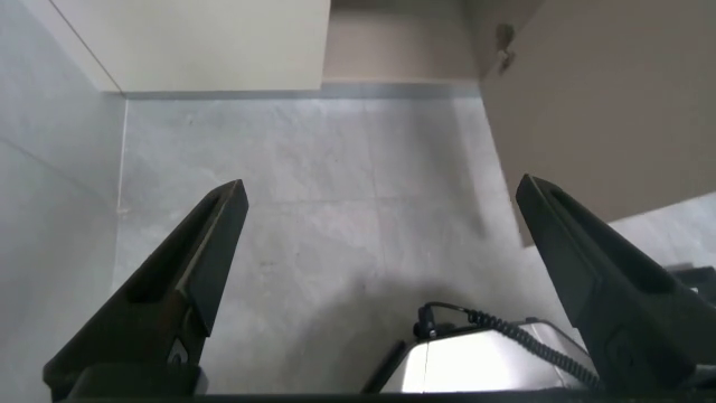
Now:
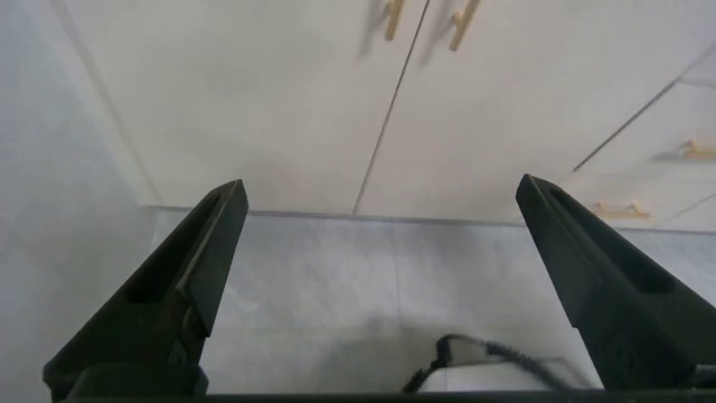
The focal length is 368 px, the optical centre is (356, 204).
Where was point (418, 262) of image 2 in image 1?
[388, 136]
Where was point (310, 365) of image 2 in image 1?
[286, 233]
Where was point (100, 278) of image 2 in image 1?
[68, 159]
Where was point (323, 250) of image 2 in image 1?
[292, 129]
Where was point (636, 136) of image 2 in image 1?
out of view
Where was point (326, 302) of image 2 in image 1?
[298, 178]
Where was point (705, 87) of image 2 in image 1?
out of view
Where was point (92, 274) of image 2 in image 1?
[58, 155]
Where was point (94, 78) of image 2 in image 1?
out of view
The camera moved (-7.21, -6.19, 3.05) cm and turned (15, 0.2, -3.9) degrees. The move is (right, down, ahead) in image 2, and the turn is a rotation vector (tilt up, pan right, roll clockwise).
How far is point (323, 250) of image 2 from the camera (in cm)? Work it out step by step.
In image 1: (292, 129)
Lens distortion: small
With the camera's turn undone = (292, 129) rotated by (-15, -0.2, 3.9) degrees = (294, 222)
Shift in x = 294 - 323 = -29 px
Pixels from centre = 294 - 356 = -62 px
Depth = (focal length × move right - pixels from centre × move ahead) / shift = (368 × (-7.21) - (-62) × 3.05) / (-29) = (-2653.28 - (-189.1)) / (-29) = -2464.18 / (-29) = 85.0 cm
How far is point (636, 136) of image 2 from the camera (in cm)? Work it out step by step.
In image 1: out of view, so can't triangulate
Estimated depth ≈ 63.3 cm
